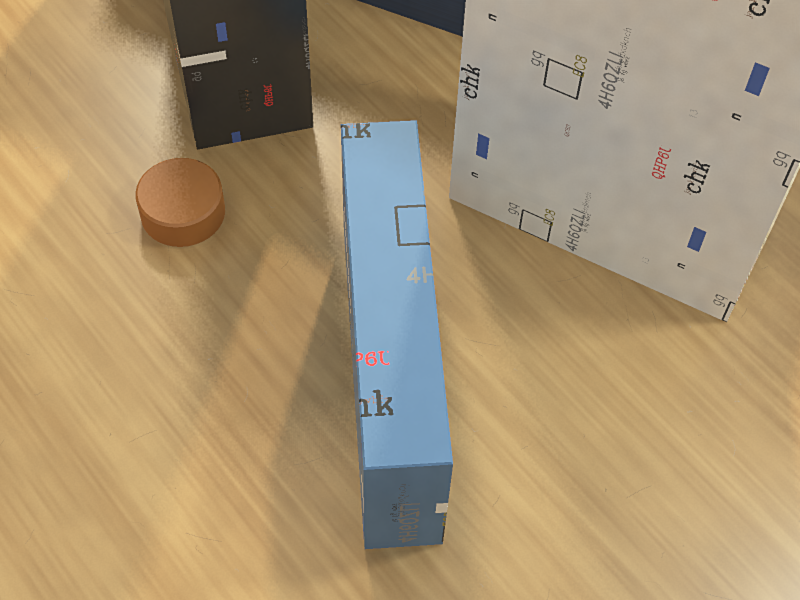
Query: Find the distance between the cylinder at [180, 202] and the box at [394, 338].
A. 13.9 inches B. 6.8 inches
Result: B. 6.8 inches
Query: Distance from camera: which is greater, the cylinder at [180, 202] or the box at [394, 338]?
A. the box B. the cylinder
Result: B. the cylinder
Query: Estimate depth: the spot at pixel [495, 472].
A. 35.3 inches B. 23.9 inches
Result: B. 23.9 inches
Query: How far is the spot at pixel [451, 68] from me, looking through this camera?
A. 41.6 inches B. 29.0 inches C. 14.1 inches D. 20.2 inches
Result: B. 29.0 inches
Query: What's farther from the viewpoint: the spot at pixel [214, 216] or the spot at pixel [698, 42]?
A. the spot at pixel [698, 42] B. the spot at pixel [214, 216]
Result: B. the spot at pixel [214, 216]
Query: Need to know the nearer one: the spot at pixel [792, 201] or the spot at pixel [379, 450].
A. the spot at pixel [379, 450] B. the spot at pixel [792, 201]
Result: A. the spot at pixel [379, 450]
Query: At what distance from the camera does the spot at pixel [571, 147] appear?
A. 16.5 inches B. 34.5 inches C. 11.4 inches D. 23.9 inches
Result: D. 23.9 inches
